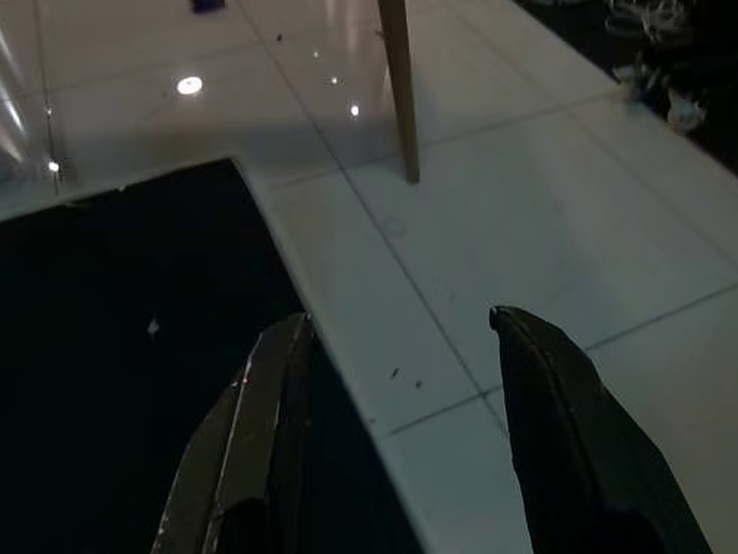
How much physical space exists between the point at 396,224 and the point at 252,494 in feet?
3.33

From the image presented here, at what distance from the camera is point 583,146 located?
120.6 cm

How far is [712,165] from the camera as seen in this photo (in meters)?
1.17

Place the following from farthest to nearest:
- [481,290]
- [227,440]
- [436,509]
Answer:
[481,290]
[436,509]
[227,440]

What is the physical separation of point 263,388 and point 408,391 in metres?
0.82

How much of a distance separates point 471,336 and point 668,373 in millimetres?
289

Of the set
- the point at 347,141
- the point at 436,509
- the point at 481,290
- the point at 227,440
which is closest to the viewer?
the point at 227,440

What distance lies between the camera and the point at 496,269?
1.02 metres

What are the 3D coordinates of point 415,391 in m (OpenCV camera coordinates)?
(0.068, 0.166, 0.887)

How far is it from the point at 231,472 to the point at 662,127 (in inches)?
53.95

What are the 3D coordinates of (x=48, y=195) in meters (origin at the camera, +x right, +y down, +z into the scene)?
(-0.607, -0.156, 1.112)

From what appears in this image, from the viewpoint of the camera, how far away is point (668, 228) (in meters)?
1.07

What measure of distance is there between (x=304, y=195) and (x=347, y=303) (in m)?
0.26

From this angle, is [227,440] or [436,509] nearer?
[227,440]

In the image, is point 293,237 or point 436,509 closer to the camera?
point 436,509

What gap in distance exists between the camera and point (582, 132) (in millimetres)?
1231

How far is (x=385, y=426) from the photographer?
85.5 centimetres

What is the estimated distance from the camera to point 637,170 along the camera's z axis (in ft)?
3.81

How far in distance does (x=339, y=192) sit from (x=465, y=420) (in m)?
0.49

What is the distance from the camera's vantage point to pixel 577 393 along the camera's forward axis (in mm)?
84

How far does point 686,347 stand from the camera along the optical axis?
0.92 metres

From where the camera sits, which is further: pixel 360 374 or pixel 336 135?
pixel 336 135

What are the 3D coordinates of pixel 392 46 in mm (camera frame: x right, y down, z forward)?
(38, -381, 965)
